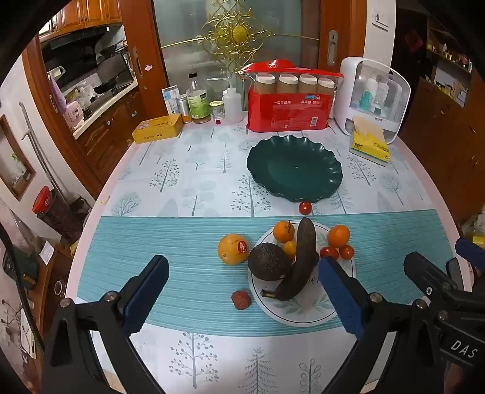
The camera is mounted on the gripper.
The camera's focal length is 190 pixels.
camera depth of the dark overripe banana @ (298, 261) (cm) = 26.6
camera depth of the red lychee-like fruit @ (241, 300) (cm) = 25.6
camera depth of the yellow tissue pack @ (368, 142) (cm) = 44.6
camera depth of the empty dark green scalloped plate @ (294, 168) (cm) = 45.2
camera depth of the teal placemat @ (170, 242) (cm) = 35.2
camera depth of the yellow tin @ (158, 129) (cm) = 56.9
